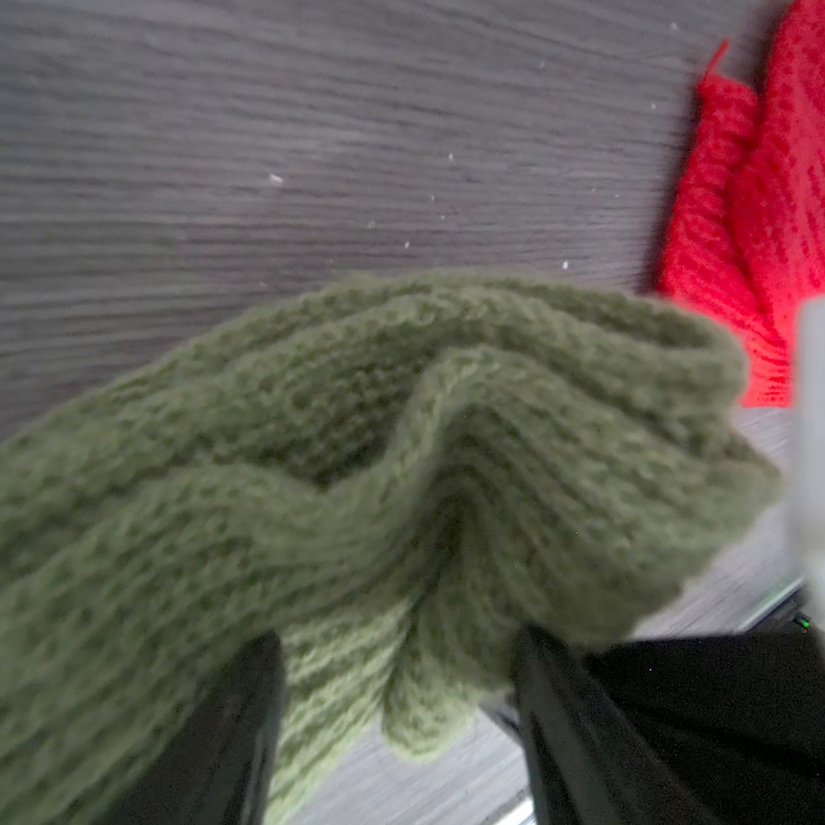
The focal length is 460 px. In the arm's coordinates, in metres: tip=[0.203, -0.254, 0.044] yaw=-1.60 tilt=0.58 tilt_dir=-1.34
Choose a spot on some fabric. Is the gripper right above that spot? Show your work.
Fabric: pixel (788, 227)
Going straight down, the gripper lands at: (385, 652)
Gap right in the image ~ 0.165 m
Gap up in the image ~ 0.079 m
Image right, in the arm's axes = (cos(yaw), sin(yaw)) = (cos(-1.60), sin(-1.60)) = (-0.029, -1.000)
Image up, in the arm's axes = (-sin(yaw), cos(yaw)) = (1.000, -0.029)
Move = gap right * image right + gap up * image up = 0.165 * (-0.029, -1.000) + 0.079 * (1.000, -0.029) = (0.074, -0.167) m
Target = tip + move = (0.203, -0.254) + (0.074, -0.167) = (0.277, -0.421) m
Distance to move = sqrt(0.074**2 + (-0.167)**2) = 0.183 m
Lined up (within 0.02 m)? 0.183 >= 0.02, so no
